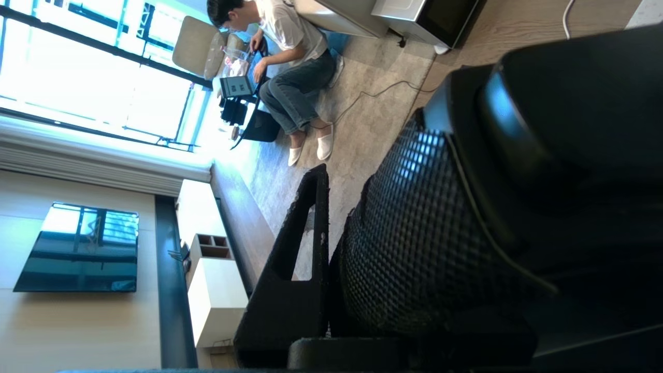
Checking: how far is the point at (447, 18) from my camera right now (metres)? Close to 1.463 metres.
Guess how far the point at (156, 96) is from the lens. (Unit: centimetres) That's 424.8 centimetres.
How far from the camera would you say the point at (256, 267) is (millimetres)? Looks like 2766 millimetres.
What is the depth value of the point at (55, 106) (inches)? The depth is 149.8 inches.
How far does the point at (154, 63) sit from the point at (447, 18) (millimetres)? They're about 3658 millimetres apart.
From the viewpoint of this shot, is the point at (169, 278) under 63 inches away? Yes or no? No.
